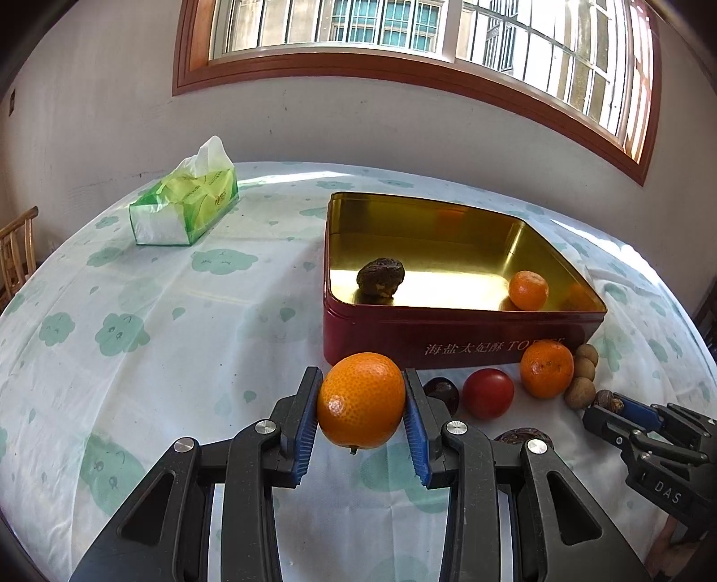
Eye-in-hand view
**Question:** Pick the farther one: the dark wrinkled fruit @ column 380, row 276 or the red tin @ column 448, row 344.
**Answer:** The dark wrinkled fruit.

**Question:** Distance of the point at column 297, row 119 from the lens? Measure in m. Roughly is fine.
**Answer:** 0.57 m.

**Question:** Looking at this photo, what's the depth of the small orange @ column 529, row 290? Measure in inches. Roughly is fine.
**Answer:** 8 in.

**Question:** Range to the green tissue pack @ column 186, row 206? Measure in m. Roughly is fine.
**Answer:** 0.23 m.

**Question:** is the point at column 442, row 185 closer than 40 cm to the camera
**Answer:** Nope.

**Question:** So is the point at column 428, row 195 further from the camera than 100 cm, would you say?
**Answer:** Nope.

